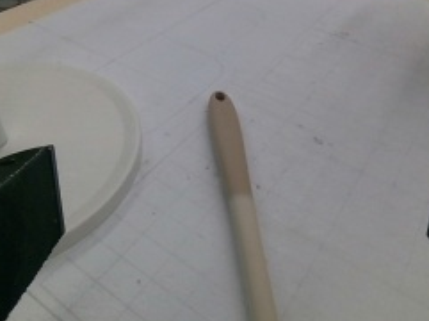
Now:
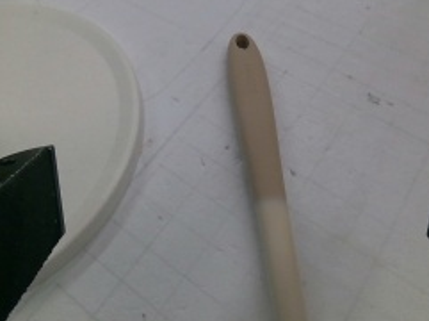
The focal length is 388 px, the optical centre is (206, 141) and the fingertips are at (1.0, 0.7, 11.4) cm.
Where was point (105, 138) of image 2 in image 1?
[112, 155]
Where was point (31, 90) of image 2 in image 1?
[53, 119]
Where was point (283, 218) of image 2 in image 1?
[252, 216]
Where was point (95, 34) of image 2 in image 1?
[106, 86]
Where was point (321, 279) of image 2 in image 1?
[280, 258]
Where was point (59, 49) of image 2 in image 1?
[77, 94]
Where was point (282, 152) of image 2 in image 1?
[250, 172]
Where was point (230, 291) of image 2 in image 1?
[208, 265]
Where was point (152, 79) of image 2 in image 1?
[149, 120]
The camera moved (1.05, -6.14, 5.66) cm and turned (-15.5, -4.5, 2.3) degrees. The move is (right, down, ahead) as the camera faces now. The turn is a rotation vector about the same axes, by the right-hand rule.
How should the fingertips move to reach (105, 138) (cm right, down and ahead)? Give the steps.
Match in image 1: (112, 155)
Lens distortion: small
With the camera's turn undone = (112, 155) rotated by (15.5, 4.5, -2.3) degrees = (140, 52)
Disparity in y = 52 - 138 = -86 px
Pixels from centre = 52 - 141 = -89 px
Depth = (focal length · move down - pixels from centre · move ahead) / disparity = (388 · (-6.14) - (-89) · 5.66) / (-86) = (-2382.32 - (-503.74)) / (-86) = -1878.58 / (-86) = 21.8 cm
Right of the camera = (x - centre x) · depth / focal length = (105 - 206) · 21.8 / 388 = -5.7 cm
Down from the camera = (y - centre y) · depth / focal length = (138 - 141) · 21.8 / 388 = -0.2 cm
Offset = (right, down, depth) - fingertips = (-5.7, -0.2, 21.8) - (1.0, 0.7, 11.4) = (-6.7, -0.9, 10.4) cm
Would the fingertips close on that exact spot? no
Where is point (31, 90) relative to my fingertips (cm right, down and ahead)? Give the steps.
Match in image 1: (53, 119)
Lens distortion: small
With the camera's turn undone = (53, 119) rotated by (15.5, 4.5, -2.3) degrees = (78, 17)
Disparity in y = 17 - 90 = -73 px
Pixels from centre = 17 - 141 = -124 px
Depth = (focal length · move down - pixels from centre · move ahead) / disparity = (388 · (-6.14) - (-124) · 5.66) / (-73) = (-2382.32 - (-701.84)) / (-73) = -1680.48 / (-73) = 23.0 cm
Right of the camera = (x - centre x) · depth / focal length = (31 - 206) · 23.0 / 388 = -10.4 cm
Down from the camera = (y - centre y) · depth / focal length = (90 - 141) · 23.0 / 388 = -3.0 cm
Offset = (right, down, depth) - fingertips = (-10.4, -3.0, 23.0) - (1.0, 0.7, 11.4) = (-11.4, -3.7, 11.6) cm
Would the fingertips close on that exact spot? no
